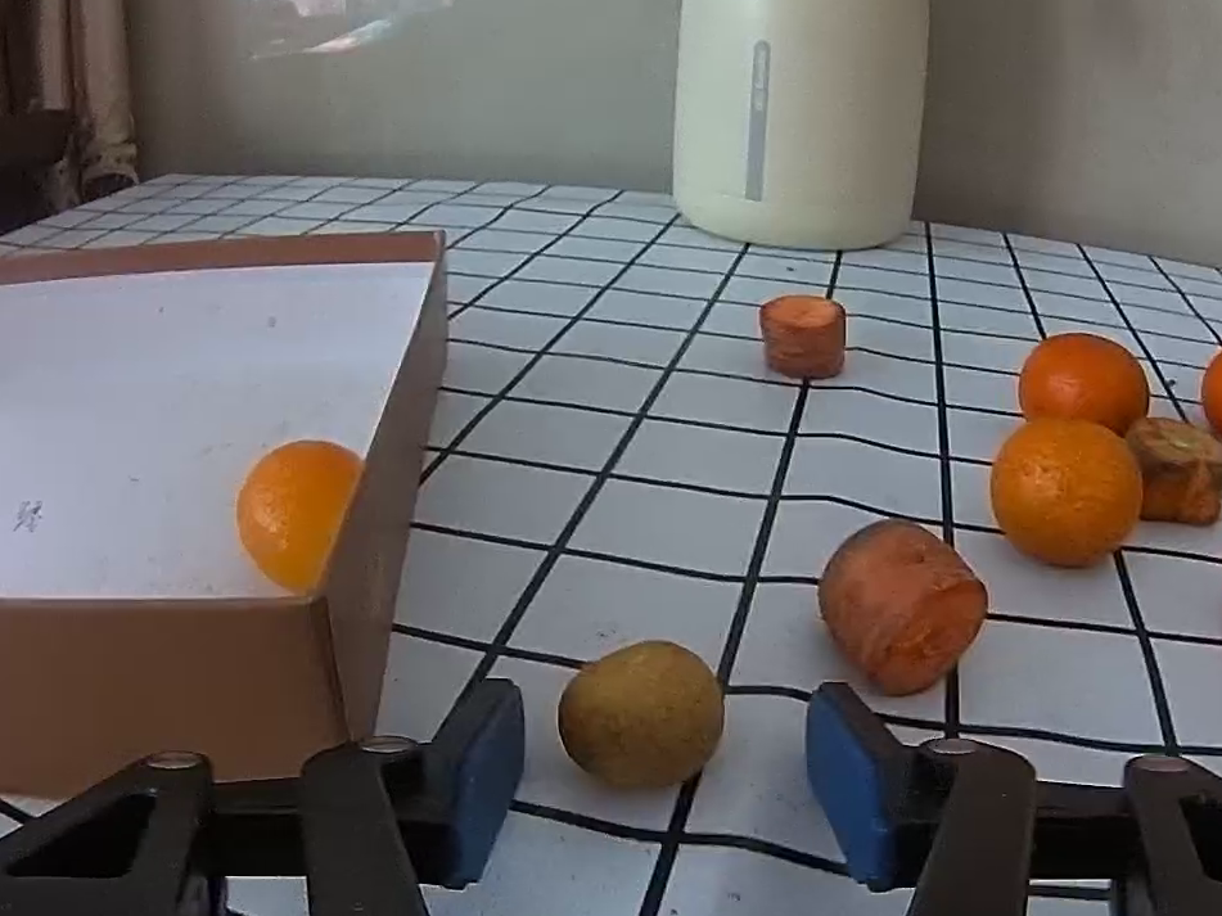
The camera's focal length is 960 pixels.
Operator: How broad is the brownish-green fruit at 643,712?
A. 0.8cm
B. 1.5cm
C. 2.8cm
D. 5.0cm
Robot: C. 2.8cm
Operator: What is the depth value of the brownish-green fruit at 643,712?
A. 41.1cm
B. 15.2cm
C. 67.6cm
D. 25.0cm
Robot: B. 15.2cm
